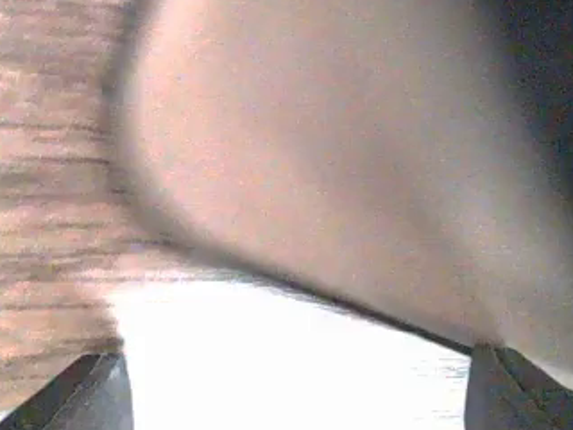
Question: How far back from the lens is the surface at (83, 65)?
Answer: 79 mm.

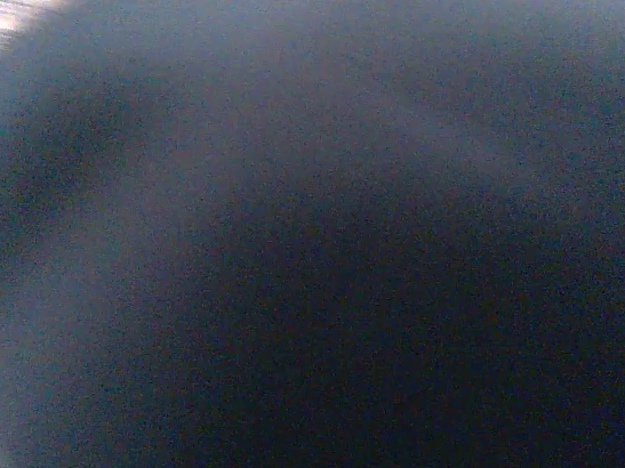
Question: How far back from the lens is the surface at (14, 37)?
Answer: 72 mm.

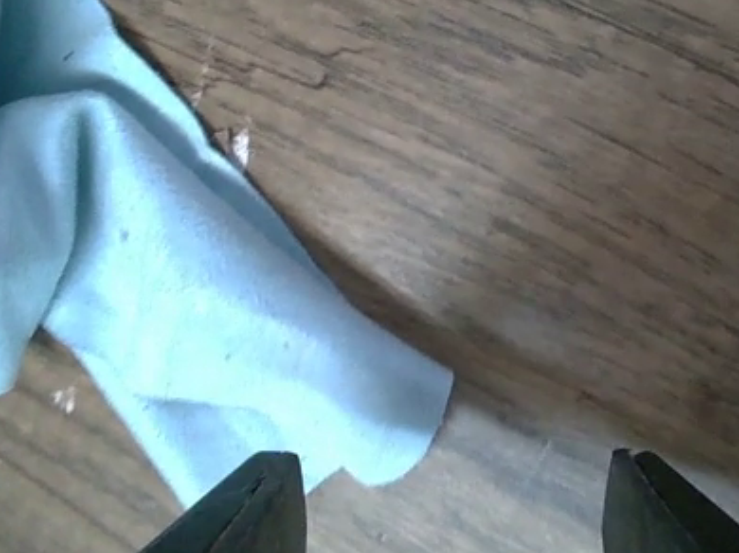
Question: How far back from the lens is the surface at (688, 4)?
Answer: 88 mm.

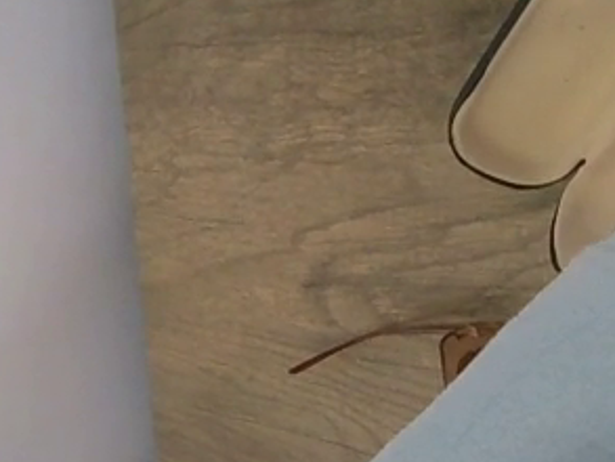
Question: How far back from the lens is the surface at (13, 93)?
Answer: 650 mm.

